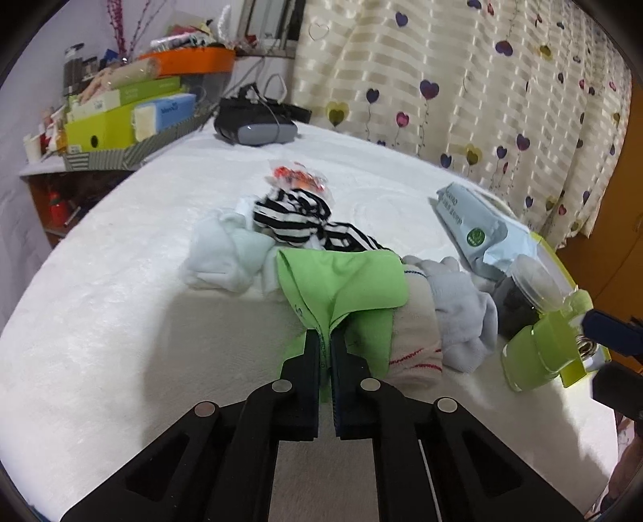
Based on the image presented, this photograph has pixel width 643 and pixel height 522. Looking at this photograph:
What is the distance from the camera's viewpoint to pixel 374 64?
1.551 feet

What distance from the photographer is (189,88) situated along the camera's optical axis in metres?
0.47

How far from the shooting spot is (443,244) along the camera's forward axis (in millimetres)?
266

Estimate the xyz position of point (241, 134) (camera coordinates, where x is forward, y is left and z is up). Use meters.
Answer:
(0.331, 0.124, 0.215)

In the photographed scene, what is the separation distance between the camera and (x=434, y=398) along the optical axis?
0.13 m

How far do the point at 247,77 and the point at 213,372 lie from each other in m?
0.82

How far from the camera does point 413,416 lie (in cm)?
6.5

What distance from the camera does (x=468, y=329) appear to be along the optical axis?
140mm

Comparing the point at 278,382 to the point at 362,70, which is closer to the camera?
the point at 278,382

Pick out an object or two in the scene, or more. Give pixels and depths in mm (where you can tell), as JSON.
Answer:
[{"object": "white table", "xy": [101, 321]}, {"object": "striped socks", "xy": [297, 217], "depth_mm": 154}, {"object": "beige sock", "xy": [413, 345], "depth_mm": 111}]

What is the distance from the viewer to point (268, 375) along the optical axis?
5.00 inches

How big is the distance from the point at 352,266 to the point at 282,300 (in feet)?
0.19

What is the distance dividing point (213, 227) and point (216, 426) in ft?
0.33

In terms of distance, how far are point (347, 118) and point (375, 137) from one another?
10.3cm

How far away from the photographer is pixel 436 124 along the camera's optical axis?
59.1 cm

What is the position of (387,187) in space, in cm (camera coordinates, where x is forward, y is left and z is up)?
(34.4, -9.9, 12.6)

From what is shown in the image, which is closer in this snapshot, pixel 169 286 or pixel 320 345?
pixel 320 345

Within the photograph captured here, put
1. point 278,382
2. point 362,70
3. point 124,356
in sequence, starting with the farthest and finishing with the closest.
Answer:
point 362,70
point 124,356
point 278,382
